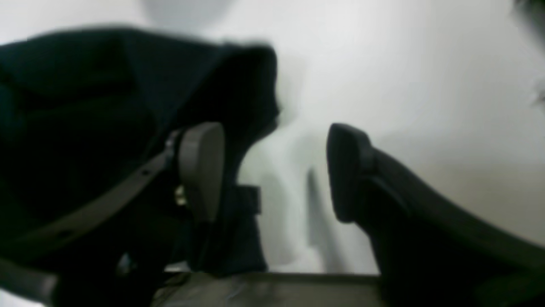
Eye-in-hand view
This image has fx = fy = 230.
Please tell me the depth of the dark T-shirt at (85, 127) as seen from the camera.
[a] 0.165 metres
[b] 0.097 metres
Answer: a
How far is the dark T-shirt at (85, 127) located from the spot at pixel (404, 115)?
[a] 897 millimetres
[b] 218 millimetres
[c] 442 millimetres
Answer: b
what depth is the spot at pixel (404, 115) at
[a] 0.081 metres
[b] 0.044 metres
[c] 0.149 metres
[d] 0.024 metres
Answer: c
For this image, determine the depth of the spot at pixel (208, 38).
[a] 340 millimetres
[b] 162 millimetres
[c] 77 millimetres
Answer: b
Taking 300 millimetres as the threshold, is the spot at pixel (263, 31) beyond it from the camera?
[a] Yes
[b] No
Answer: b
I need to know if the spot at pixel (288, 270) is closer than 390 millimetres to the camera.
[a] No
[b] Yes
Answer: b
